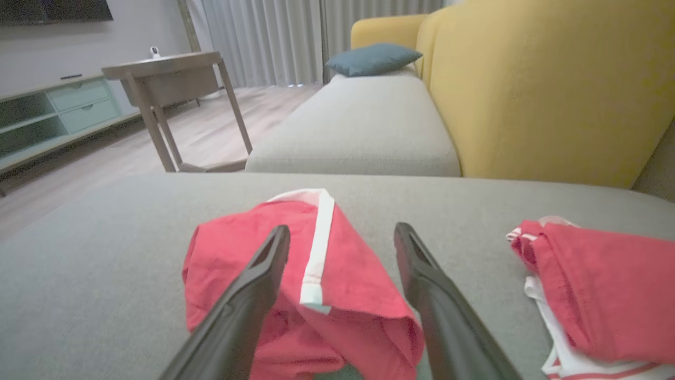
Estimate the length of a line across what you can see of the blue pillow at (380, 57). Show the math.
Actual span: about 49.5 cm
Endpoints: (335, 69), (413, 50)
Span in the image = sqrt((413 - 335)^2 + (69 - 50)^2) = 80 px
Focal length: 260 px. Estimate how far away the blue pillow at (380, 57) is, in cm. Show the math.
Depth = focal length * actual span / span in the image = 260 * 49.5 / 80 = 160.9 cm
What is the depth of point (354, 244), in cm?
21.7
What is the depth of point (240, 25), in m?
3.40
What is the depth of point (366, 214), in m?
0.35
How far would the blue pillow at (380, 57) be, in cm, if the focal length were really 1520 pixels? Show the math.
Depth = focal length * actual span / span in the image = 1520 * 49.5 / 80 = 940.5 cm
